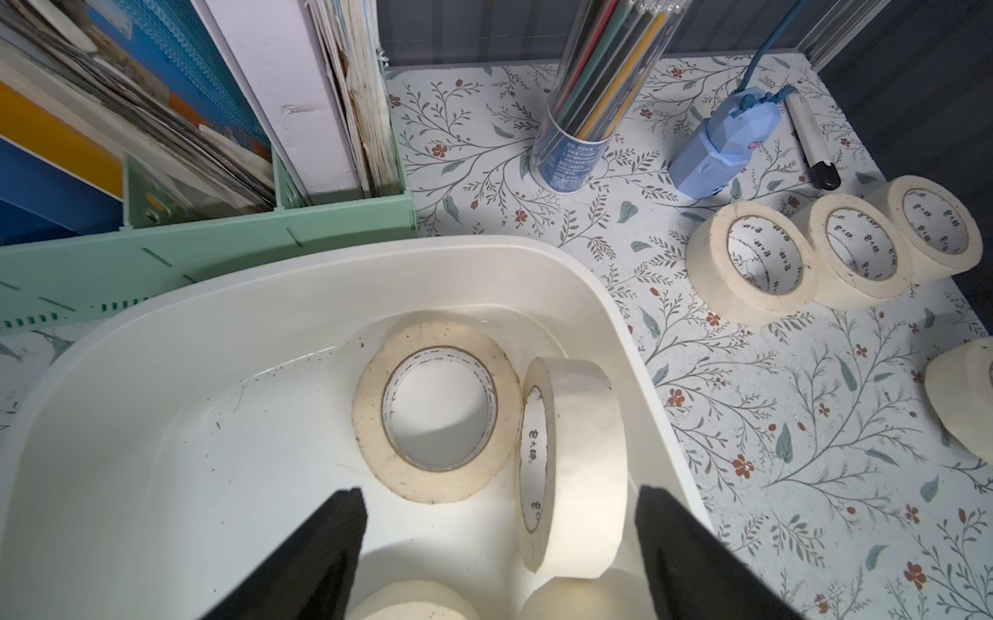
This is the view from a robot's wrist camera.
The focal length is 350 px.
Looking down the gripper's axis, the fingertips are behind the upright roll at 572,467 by 0.055 metres.
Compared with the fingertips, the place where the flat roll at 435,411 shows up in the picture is higher.
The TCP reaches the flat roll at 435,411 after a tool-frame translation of 0.048 metres to the left, 0.104 metres down and 0.150 metres forward.
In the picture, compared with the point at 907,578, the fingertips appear higher.
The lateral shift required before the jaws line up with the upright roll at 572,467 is 0.037 metres to the right.
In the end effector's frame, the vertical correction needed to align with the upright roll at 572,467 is 0.052 metres down.
